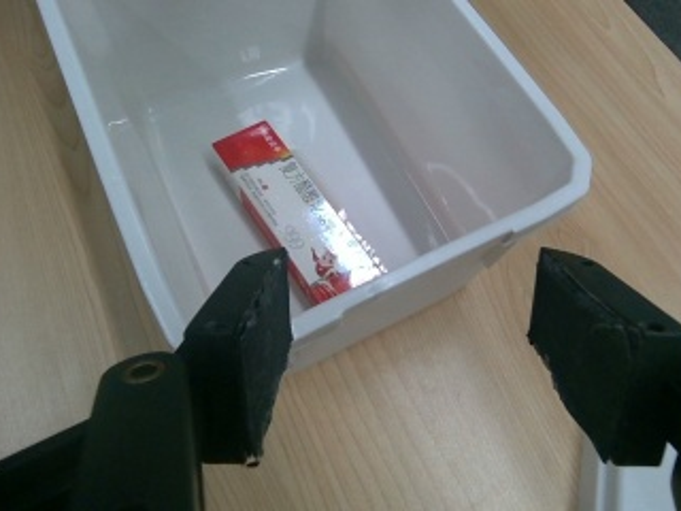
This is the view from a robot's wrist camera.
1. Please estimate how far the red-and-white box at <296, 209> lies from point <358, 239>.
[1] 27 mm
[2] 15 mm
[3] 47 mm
3
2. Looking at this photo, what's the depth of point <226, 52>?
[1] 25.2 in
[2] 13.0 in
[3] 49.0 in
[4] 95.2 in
2
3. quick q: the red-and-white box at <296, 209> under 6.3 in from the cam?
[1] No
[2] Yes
1
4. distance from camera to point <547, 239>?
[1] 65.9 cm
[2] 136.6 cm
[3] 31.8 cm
3
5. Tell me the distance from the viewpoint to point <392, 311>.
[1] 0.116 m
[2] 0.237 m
2
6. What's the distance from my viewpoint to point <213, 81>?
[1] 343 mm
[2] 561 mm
1
